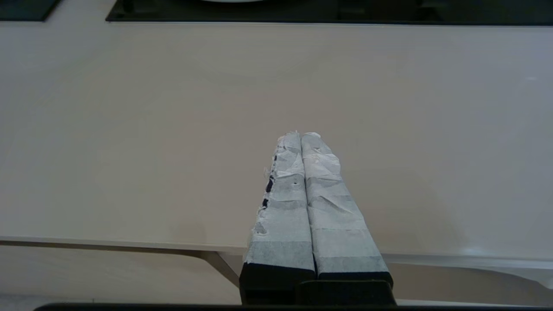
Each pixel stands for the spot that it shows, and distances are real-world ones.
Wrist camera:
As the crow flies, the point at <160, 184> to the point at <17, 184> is 127 mm.
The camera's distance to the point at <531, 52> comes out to 326 mm.
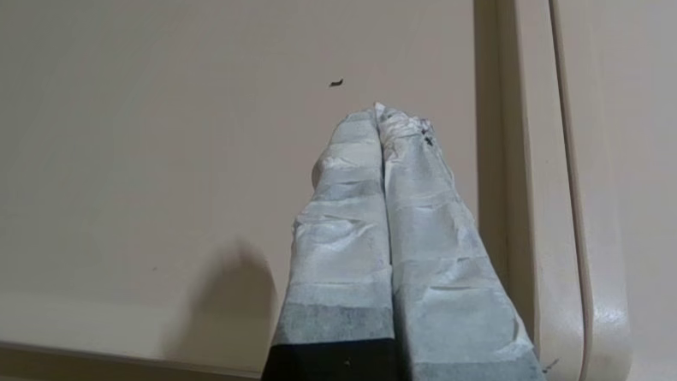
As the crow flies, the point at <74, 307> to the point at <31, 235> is 35 mm.
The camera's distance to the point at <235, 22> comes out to 260 mm.
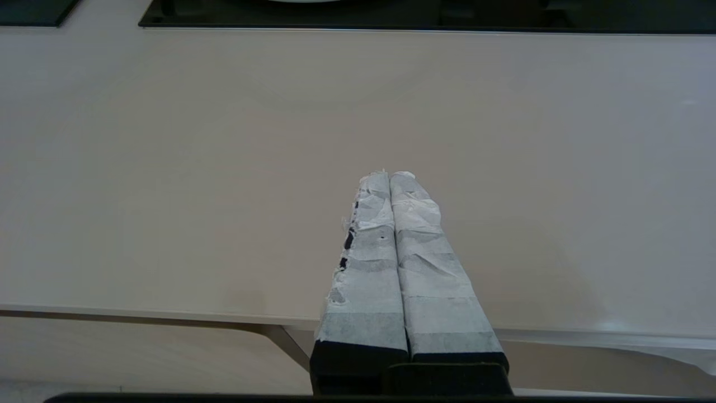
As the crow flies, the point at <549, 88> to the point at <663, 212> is 134 mm.
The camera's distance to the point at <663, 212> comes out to 245 mm.
